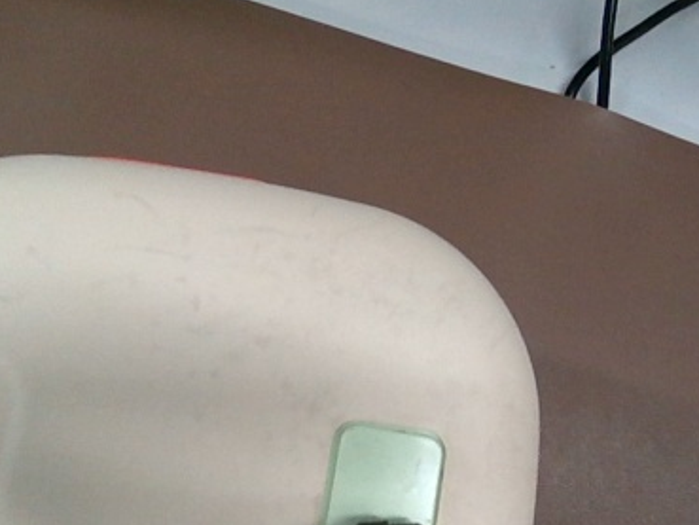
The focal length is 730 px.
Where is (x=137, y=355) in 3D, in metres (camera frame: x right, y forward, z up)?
(-0.050, 0.181, -0.023)

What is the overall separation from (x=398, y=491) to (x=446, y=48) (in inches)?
10.67

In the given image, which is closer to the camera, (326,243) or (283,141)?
(326,243)

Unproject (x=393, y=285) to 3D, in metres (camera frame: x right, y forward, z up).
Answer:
(0.011, 0.184, -0.006)

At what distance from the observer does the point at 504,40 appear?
1.244ft

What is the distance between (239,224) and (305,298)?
2.6 cm

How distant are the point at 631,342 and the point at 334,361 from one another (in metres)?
0.216

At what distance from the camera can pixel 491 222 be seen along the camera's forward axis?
1.150ft

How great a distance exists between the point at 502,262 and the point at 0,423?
0.231 metres

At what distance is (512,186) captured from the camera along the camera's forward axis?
1.160ft

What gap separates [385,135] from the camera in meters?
0.358

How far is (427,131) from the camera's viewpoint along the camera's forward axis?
0.358 meters

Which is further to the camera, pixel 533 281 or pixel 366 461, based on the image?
pixel 533 281

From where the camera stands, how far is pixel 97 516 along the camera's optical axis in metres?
0.173

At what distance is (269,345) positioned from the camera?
180mm

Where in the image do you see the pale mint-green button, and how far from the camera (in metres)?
[389, 480], 0.168 metres

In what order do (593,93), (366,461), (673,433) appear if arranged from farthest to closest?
(593,93) > (673,433) > (366,461)

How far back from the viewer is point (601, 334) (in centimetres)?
34.2
